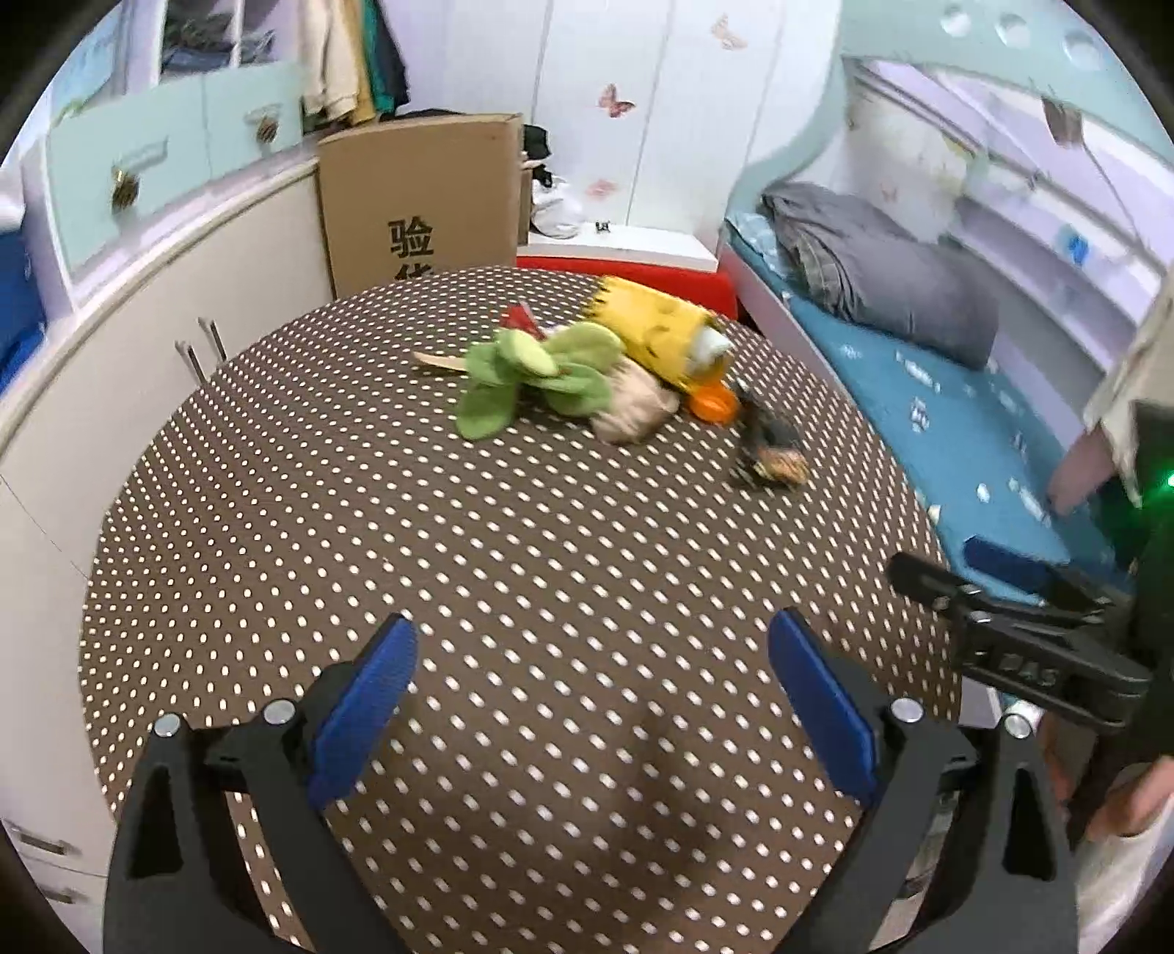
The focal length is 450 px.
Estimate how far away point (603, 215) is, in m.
1.475
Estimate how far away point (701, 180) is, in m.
1.370
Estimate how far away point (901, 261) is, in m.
1.031
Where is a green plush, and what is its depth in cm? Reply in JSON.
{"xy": [564, 365], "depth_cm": 24.5}
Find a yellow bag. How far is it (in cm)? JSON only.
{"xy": [658, 326], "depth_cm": 25.3}
